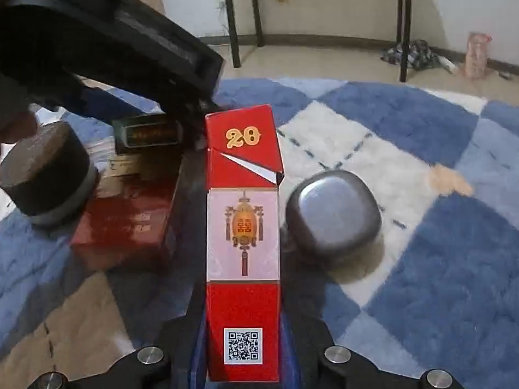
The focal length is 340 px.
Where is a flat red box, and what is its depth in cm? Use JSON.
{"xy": [127, 226], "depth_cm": 17.5}
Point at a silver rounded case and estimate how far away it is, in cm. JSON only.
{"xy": [332, 209], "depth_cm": 15.9}
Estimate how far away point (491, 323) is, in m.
0.124
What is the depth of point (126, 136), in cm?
20.1
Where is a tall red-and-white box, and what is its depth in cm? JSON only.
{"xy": [244, 215], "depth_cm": 10.7}
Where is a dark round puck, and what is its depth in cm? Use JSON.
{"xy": [46, 182], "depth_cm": 19.1}
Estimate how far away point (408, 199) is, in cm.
18.6
